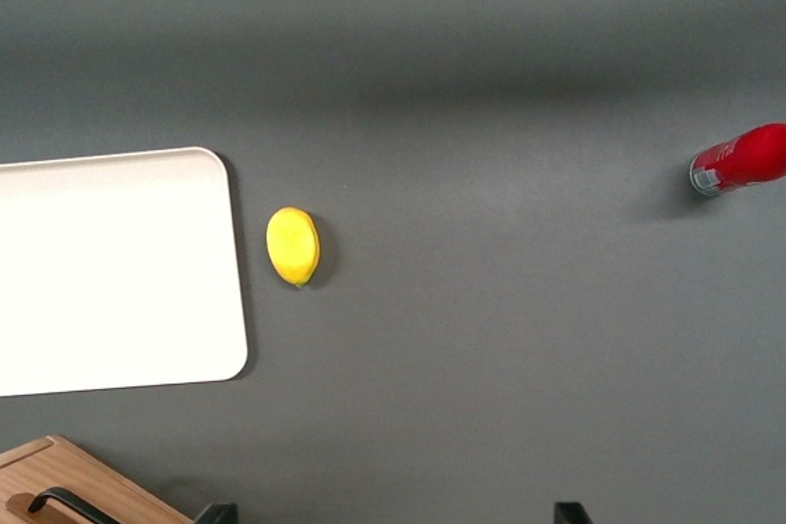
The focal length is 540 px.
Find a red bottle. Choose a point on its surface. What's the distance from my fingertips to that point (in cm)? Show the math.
Where the fingertips would meet: pixel (390, 512), depth: about 15.5 cm
Red bottle: pixel (771, 150), depth: about 47.2 cm
Ahead = object depth - fingertip depth = 47.2 - 15.5 = 31.7 cm
Right of the fingertips: about 31.9 cm
Down from the fingertips: about -21.2 cm
Total distance = sqrt(ahead^2 + right^2 + down^2) = sqrt(31.7^2 + 31.9^2 + (-21.2)^2) = 49.7 cm
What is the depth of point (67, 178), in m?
0.619
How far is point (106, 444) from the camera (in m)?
0.658
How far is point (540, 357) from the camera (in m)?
0.643
